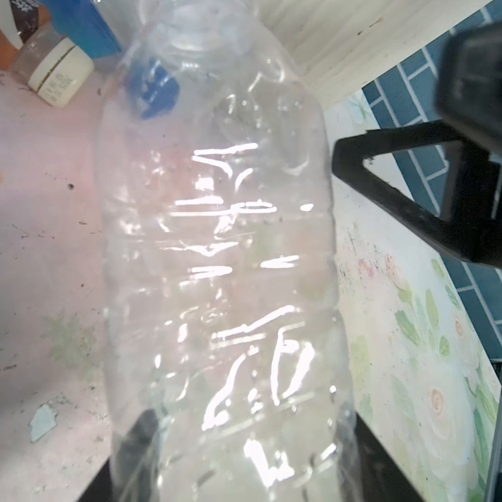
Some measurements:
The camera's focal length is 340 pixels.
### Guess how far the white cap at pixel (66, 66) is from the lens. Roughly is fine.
It's 17cm away.

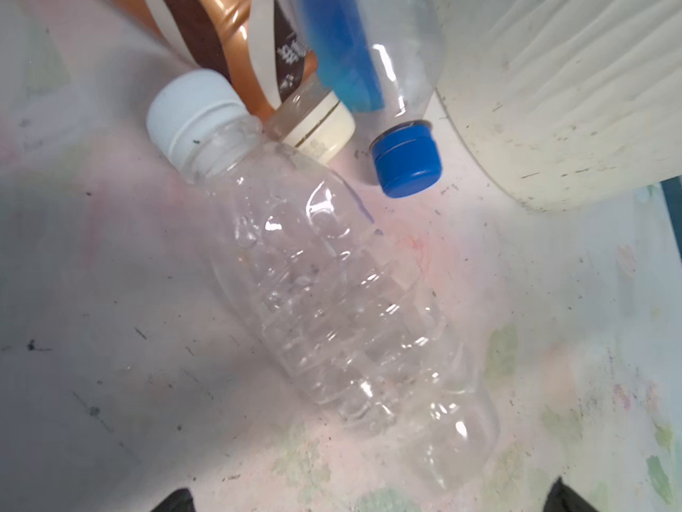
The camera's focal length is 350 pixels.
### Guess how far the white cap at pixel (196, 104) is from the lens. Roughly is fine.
It's 11cm away.

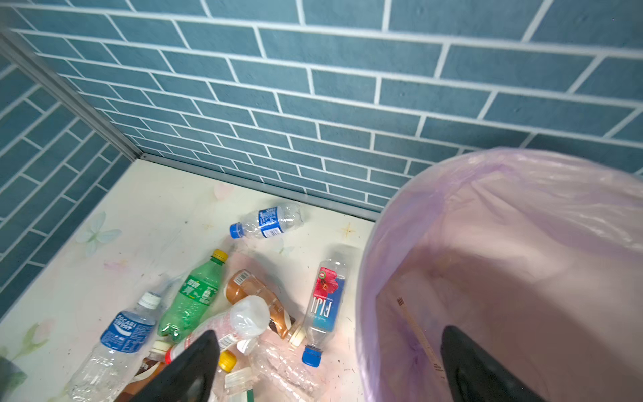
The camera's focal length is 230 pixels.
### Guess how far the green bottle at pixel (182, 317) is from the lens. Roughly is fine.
It's 40cm away.

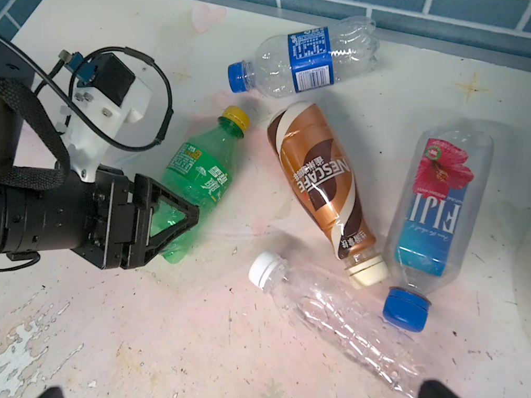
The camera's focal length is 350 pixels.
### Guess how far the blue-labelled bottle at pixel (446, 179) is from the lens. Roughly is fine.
It's 29cm away.

